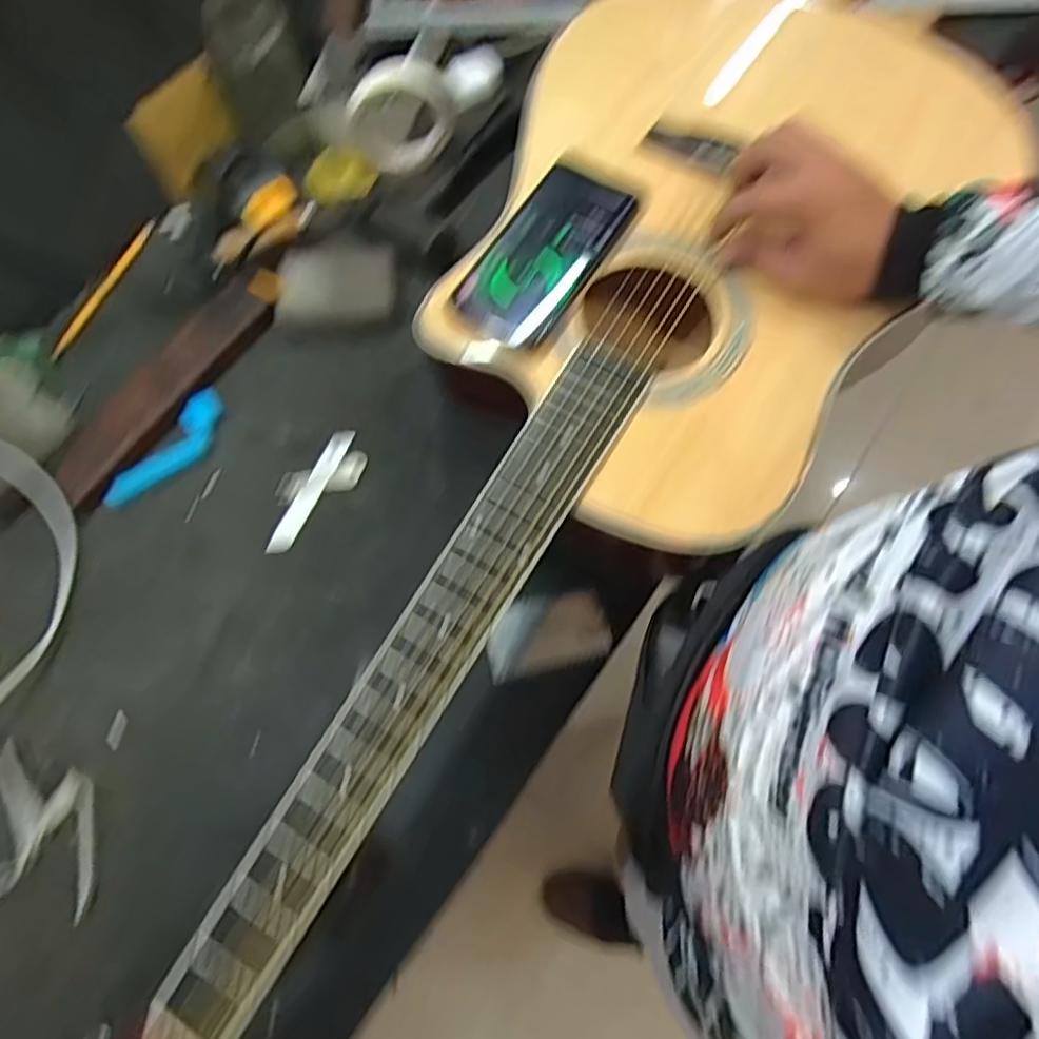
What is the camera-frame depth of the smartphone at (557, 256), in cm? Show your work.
Opposite edges: (604, 181), (485, 337)
True size across the line of sight ~ 14.2 cm
Size in the image = sqrt((604 - 485)**2 + (337 - 181)**2) = 196 px
Focal length ~ 660 px
Depth = focal length * true size / size in the image = 660 * 14.2 / 196 = 47.8 cm
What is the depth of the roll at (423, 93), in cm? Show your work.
Opposite edges: (401, 56), (401, 177)
True size across the line of sight ~ 11.3 cm
Size in the image = 177 - 56 = 121 px
Depth = focal length * true size / size in the image = 660 * 11.3 / 121 = 61.6 cm
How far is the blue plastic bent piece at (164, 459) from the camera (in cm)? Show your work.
Opposite edges: (217, 391), (108, 507)
True size across the line of sight ~ 13.3 cm
Size in the image = sqrt((217 - 108)**2 + (507 - 391)**2) = 159 px
Depth = focal length * true size / size in the image = 660 * 13.3 / 159 = 55.2 cm
